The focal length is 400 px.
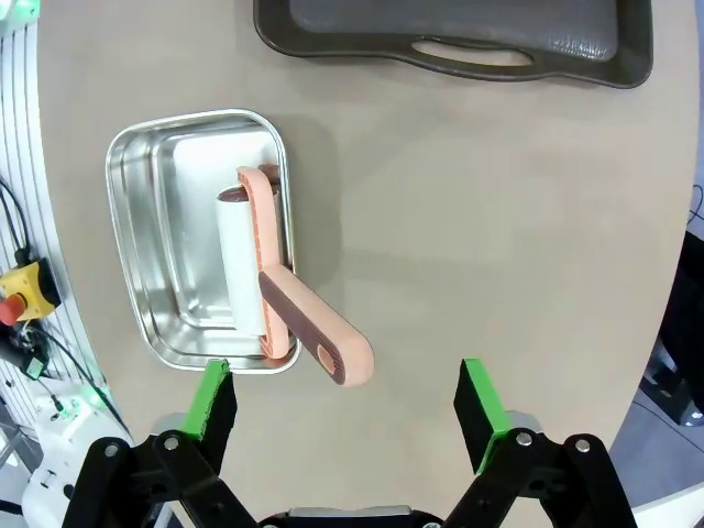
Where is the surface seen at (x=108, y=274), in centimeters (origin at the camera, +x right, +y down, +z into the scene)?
(-22.4, 0.3, 31.8)

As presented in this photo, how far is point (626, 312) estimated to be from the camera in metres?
0.317

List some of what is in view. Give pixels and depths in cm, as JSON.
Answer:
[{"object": "tin", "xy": [166, 144], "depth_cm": 26.8}, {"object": "roller", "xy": [248, 265], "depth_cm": 25.8}]

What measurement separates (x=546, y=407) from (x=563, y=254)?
16.8 centimetres

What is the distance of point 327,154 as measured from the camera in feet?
0.901

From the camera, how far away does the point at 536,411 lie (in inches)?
14.29

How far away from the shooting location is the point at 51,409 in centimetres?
55.5

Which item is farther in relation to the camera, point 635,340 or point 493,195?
point 635,340

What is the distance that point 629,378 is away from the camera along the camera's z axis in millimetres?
348

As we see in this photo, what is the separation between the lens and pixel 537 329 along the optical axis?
0.325m

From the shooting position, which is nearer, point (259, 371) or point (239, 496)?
point (259, 371)

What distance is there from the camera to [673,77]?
23.1 centimetres

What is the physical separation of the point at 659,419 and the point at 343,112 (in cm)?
210.8

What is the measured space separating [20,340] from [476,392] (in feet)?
2.369

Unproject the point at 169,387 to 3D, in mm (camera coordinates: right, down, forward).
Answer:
(-186, 118, 364)

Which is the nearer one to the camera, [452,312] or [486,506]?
[486,506]

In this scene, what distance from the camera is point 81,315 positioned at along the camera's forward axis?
336 mm

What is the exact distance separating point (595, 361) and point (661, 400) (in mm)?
1240
